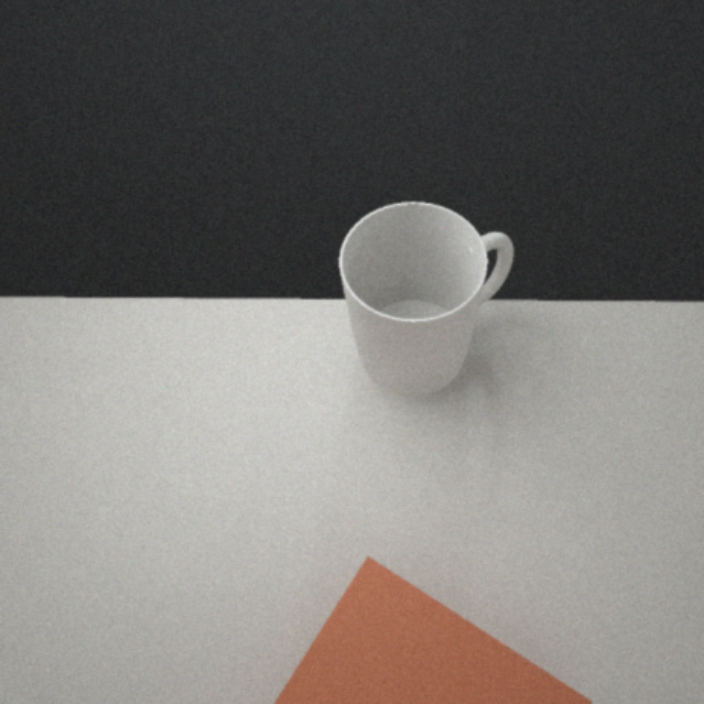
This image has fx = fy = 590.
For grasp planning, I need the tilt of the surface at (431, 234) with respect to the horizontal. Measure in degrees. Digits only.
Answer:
89
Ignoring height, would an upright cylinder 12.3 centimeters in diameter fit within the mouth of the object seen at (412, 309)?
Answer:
No.
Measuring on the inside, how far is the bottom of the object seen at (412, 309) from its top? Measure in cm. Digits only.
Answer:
10.0
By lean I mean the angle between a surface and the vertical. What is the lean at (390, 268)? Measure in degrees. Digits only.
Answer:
2
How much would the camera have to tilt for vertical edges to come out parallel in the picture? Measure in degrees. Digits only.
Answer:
60
